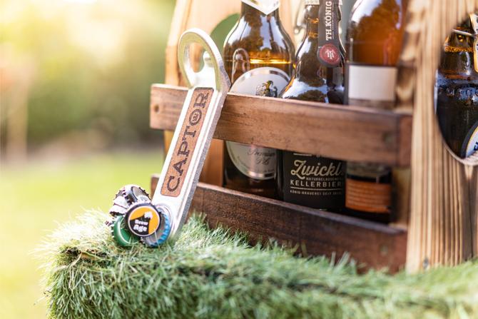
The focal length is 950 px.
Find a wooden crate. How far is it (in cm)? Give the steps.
Location: (319, 140)
Opposite edges: (150, 105), (405, 230)
Span in pixels = sqrt((405 - 150)^2 + (230 - 105)^2) = 284 px
True span ≈ 23.6 cm
Depth = focal length * true span / span in pixels = 950 * 23.6 / 284 = 78.9 cm
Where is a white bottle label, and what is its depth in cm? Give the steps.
Location: (251, 153)
Opposite edges: (251, 177), (264, 67)
Span in pixels = sqrt((264 - 251)^2 + (177 - 67)^2) = 111 px
True span ≈ 10.6 cm
Depth = focal length * true span / span in pixels = 950 * 10.6 / 111 = 90.7 cm
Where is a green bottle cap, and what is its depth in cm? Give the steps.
Location: (122, 233)
Opposite edges: (115, 219), (130, 245)
Span in pixels = sqrt((130 - 115)^2 + (245 - 219)^2) = 30 px
True span ≈ 2.6 cm
Depth = focal length * true span / span in pixels = 950 * 2.6 / 30 = 82.3 cm
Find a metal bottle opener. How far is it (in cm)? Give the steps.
Location: (178, 155)
Opposite edges: (142, 240), (217, 48)
Span in pixels = sqrt((217 - 142)^2 + (240 - 48)^2) = 206 px
True span ≈ 18.5 cm
Depth = focal length * true span / span in pixels = 950 * 18.5 / 206 = 85.3 cm
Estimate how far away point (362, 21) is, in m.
0.782
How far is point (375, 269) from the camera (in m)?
0.757
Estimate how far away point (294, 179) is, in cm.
84.6
